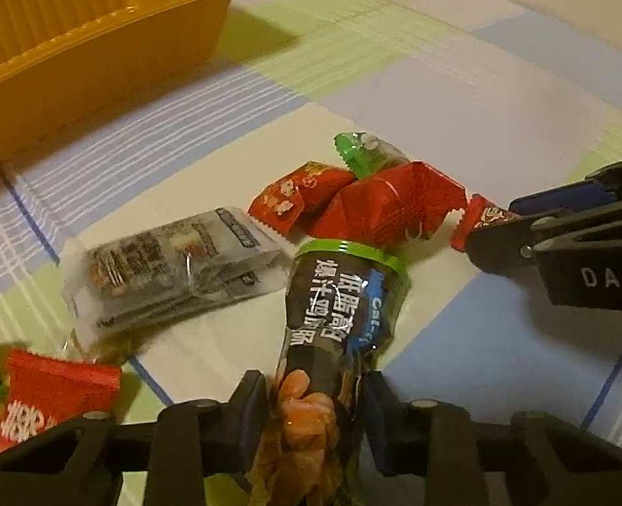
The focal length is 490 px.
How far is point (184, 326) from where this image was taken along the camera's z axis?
18.8 cm

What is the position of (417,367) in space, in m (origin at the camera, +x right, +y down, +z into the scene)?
(0.040, 0.043, 0.177)

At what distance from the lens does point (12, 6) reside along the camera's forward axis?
323mm

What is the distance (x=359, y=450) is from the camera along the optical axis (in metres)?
0.143

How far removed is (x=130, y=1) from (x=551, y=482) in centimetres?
47.0

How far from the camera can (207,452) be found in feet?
0.303

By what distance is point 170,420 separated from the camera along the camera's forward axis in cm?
9.1

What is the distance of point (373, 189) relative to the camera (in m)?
0.177

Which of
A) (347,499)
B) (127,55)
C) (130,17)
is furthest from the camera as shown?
(127,55)

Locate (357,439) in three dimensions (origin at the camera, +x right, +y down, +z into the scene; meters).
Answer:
(0.014, 0.057, 0.142)

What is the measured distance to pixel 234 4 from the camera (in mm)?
389

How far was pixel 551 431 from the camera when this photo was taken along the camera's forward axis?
0.082 metres

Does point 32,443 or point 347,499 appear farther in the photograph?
point 347,499

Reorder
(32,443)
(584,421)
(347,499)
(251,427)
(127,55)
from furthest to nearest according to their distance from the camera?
(127,55)
(584,421)
(347,499)
(251,427)
(32,443)

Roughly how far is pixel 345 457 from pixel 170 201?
0.154m

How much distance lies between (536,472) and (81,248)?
210 mm

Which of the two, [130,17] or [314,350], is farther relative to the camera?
[130,17]

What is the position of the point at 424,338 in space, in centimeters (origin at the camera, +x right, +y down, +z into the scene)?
(4.4, 3.3, 18.5)

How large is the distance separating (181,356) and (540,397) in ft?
0.458

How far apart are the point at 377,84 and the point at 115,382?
238 millimetres

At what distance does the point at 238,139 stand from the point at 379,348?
0.145m

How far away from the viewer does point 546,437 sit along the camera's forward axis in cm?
8.1
